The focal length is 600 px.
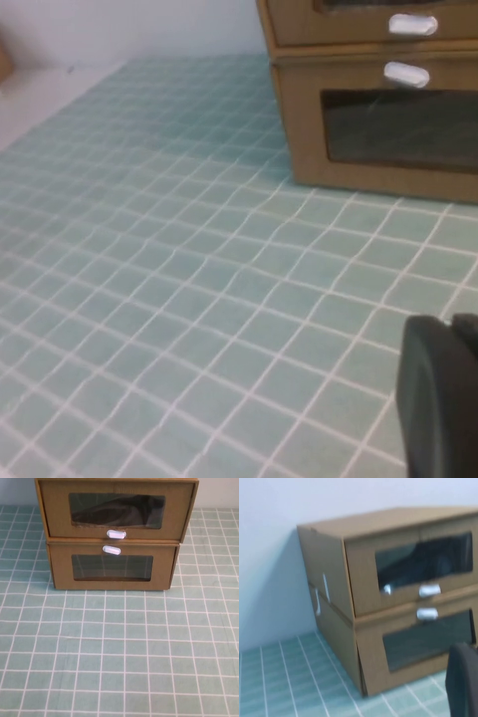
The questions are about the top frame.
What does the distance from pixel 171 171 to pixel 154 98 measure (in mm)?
305

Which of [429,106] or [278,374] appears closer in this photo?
[278,374]

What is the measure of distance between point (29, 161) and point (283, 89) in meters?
0.57

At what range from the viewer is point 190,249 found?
2.075ft

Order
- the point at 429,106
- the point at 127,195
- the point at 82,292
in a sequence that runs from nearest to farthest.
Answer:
the point at 429,106 < the point at 82,292 < the point at 127,195

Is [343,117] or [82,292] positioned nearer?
[343,117]

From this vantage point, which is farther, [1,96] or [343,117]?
[1,96]

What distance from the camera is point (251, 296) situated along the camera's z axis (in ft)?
1.77

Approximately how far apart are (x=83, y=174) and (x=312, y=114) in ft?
1.38

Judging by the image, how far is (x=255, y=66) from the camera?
3.313ft

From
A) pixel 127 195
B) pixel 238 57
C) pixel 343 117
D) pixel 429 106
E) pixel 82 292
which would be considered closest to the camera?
pixel 429 106

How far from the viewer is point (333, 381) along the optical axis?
0.44 m

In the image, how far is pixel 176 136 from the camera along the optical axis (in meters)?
0.89

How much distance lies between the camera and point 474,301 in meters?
0.46

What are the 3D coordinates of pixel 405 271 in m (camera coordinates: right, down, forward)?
(0.137, 0.027, 0.505)

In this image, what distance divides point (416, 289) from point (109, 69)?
984 millimetres

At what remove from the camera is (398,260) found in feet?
1.70

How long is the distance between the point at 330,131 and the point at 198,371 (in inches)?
10.37

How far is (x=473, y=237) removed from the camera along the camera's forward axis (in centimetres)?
51.2

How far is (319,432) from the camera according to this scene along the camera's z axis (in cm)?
40.6

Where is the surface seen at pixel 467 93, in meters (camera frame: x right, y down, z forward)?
(0.177, -0.113, 0.481)

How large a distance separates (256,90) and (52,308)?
0.48 meters

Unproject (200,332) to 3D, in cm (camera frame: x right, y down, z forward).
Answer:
(-3.3, 8.2, 52.3)
